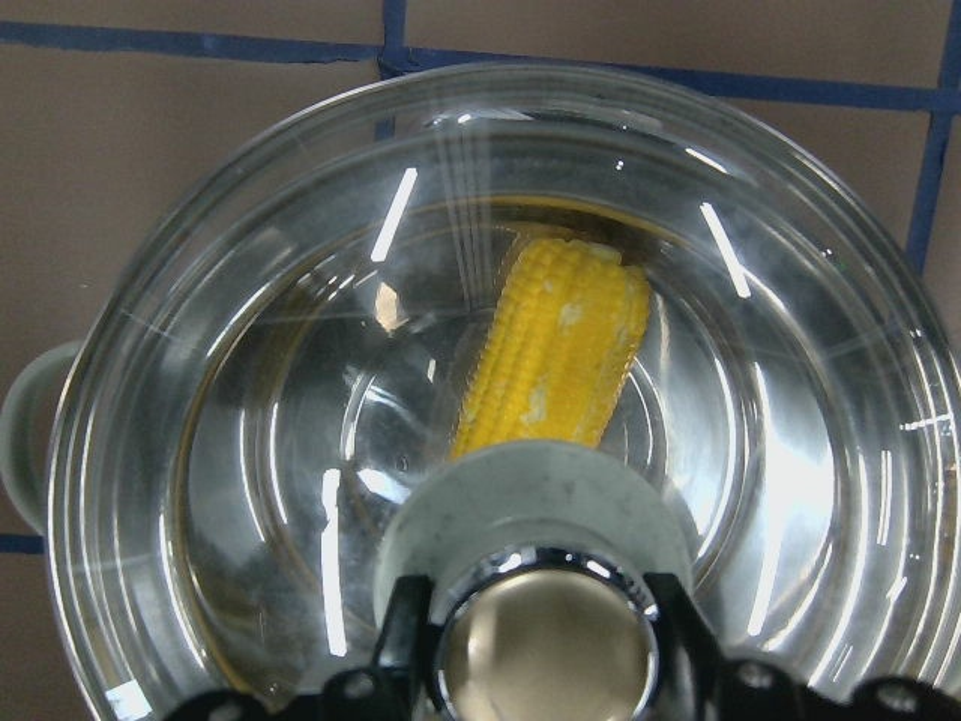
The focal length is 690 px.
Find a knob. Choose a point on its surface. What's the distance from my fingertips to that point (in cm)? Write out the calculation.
Where the fingertips would meet: pixel (536, 616), depth ~ 16.0 cm
Knob: pixel (547, 639), depth ~ 12.8 cm
Forward = object depth - fingertip depth = 12.8 - 16.0 = -3.2 cm
Right of the fingertips ~ 0.0 cm
Down from the fingertips ~ -0.8 cm
Distance = sqrt(forward**2 + right**2 + down**2) = sqrt((-3.2)**2 + 0.0**2 + (-0.8)**2) = 3.3 cm
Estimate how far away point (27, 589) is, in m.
0.346
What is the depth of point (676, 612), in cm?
13.5
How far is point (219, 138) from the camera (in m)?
0.303
